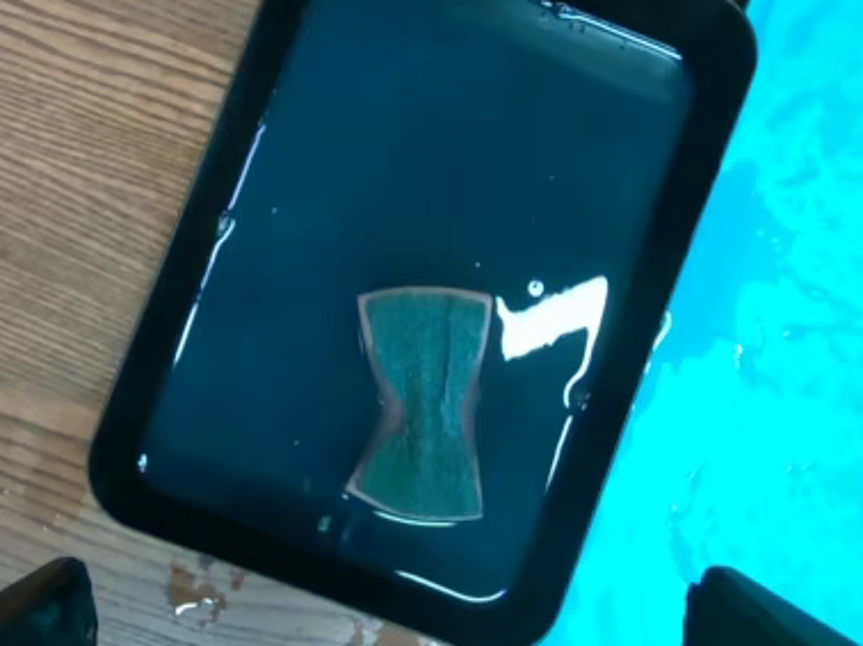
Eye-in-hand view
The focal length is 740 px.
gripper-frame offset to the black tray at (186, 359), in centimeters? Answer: left: 8.7cm, down: 7.3cm, forward: 20.5cm
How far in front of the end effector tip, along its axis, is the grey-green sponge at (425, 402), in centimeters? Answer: roughly 18.2cm
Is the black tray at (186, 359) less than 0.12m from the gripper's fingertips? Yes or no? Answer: no
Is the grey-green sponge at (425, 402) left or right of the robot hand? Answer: right
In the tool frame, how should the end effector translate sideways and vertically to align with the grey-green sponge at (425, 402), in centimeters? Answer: right: 1.3cm, down: 8.0cm
